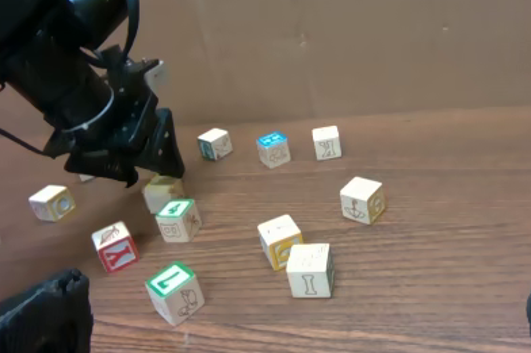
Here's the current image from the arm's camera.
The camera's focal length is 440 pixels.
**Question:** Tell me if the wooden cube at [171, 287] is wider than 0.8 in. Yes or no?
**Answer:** Yes

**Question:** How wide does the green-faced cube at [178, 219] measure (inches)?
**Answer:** A grasp on the green-faced cube at [178, 219] requires a jaw opening of about 1.7 in.

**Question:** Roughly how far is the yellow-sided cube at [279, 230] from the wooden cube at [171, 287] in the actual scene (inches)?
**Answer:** Straight-line distance, the yellow-sided cube at [279, 230] to the wooden cube at [171, 287]: 3.8 in.

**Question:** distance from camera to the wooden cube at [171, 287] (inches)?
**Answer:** From the viewpoint of this photo, the wooden cube at [171, 287] is 13.0 in away.

